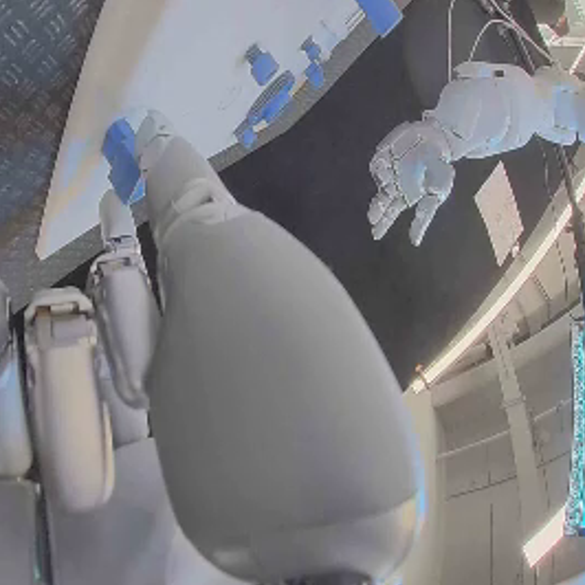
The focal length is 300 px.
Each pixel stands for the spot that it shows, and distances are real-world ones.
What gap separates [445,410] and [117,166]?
129.54 inches

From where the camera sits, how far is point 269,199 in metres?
1.021

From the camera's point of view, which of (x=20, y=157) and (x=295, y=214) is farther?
(x=295, y=214)

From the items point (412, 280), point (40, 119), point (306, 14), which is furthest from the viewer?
point (412, 280)

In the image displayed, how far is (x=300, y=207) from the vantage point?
1.043 meters

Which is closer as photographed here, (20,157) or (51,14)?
(51,14)

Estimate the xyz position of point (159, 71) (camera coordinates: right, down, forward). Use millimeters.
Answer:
(-41, -60, 80)

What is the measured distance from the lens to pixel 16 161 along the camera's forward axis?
6.6cm

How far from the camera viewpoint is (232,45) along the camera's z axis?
10.4 centimetres

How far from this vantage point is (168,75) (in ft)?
0.283

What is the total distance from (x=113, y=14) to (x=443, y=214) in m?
1.270

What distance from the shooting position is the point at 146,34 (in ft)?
0.200

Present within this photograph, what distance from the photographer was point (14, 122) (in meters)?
0.054

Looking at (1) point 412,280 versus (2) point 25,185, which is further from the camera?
(1) point 412,280

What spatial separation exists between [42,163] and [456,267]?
1.377 m

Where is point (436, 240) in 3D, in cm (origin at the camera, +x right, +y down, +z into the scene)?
(58.9, -15.0, 115.8)

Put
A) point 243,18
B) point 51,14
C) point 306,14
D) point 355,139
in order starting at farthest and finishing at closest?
point 355,139, point 306,14, point 243,18, point 51,14

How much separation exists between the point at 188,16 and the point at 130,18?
0.69 inches

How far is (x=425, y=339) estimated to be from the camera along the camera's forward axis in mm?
1282

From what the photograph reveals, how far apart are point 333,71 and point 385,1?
0.512 metres

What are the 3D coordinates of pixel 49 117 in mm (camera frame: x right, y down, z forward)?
(-78, -47, 67)

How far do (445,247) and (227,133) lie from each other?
112.3cm

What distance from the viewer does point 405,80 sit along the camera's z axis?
34.26 inches
